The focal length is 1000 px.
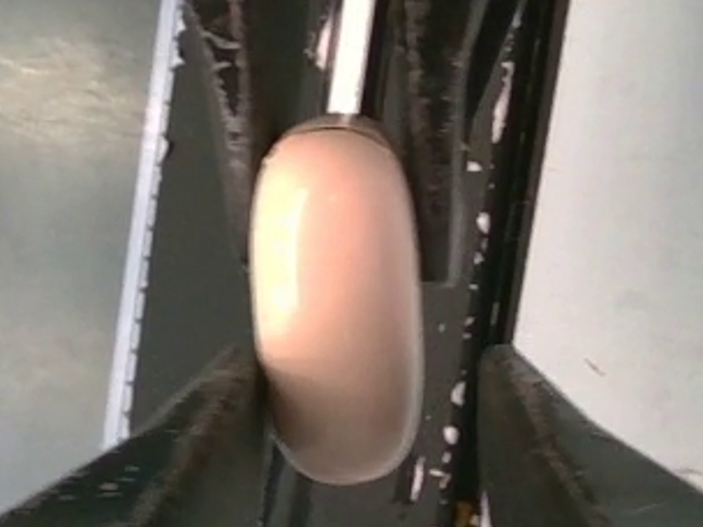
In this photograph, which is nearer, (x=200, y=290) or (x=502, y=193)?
(x=502, y=193)

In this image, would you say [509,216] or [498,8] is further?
[509,216]

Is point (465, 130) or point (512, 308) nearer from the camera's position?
point (465, 130)

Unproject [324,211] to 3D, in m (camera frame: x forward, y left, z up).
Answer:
(0.133, 0.003, 0.007)

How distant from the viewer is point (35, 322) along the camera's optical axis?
0.374 metres

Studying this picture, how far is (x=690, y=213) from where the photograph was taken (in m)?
0.285

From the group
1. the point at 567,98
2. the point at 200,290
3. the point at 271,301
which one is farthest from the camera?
the point at 200,290

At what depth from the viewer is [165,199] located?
351 millimetres

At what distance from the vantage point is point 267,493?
1.103 ft

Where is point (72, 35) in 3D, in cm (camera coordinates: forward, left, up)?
(36.6, 10.2, 8.4)

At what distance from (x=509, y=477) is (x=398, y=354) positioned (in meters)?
0.031

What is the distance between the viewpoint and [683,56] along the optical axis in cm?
28.4

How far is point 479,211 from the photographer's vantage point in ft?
1.012

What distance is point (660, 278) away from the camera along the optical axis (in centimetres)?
28.8

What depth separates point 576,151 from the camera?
297 mm

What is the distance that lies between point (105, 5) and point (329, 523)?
19.9 cm

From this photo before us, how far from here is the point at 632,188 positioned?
0.954 feet

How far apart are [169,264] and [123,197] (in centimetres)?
3.1

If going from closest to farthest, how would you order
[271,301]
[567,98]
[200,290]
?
[271,301] < [567,98] < [200,290]

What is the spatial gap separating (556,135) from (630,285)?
0.050 meters

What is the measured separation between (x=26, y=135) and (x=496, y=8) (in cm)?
27.3

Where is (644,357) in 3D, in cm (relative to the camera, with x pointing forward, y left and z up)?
(29.0, -8.6, -2.7)
